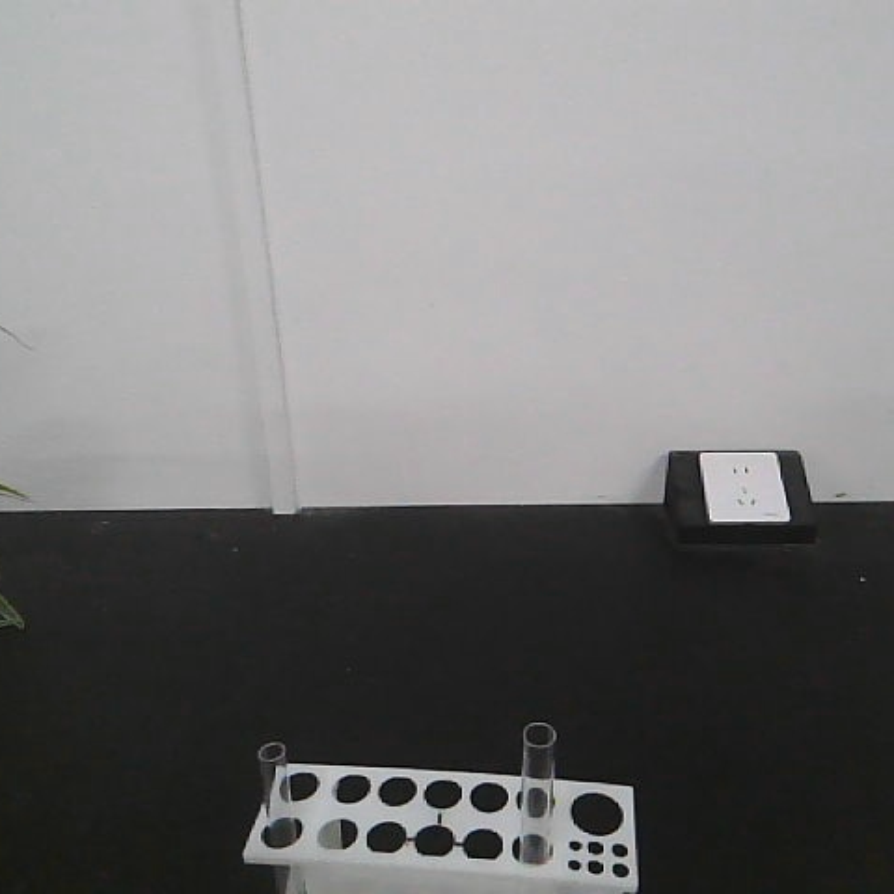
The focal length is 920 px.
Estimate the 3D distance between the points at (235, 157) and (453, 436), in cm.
36.3
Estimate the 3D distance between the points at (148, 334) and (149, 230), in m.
0.111
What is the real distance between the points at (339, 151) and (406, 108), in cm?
7.7
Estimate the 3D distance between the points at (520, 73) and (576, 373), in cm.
30.8
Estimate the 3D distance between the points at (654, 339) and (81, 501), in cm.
67.6
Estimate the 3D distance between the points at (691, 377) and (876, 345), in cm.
20.2
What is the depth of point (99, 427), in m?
1.017
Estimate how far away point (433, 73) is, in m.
0.861
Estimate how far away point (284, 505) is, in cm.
103.8
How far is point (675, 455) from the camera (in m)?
1.025
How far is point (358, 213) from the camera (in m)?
0.911
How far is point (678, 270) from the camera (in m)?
0.945
